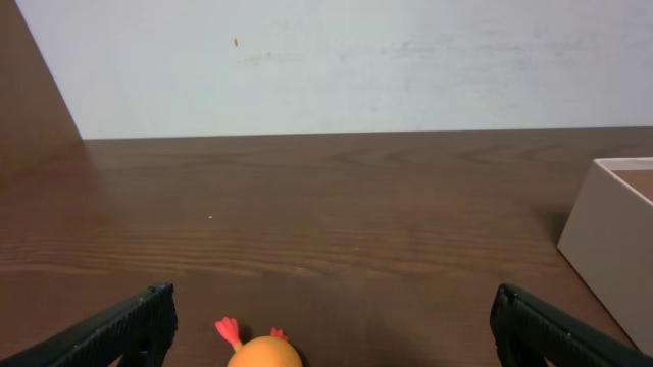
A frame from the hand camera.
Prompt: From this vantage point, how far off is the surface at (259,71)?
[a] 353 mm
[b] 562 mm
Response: b

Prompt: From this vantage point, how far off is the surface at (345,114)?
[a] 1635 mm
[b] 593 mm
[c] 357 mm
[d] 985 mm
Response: b

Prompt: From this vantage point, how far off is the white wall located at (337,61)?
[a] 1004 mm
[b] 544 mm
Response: b

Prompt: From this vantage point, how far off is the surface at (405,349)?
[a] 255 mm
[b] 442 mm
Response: a

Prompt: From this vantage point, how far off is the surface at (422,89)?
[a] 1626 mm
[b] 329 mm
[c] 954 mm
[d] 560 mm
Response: d

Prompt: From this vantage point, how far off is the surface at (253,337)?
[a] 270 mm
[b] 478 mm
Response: a

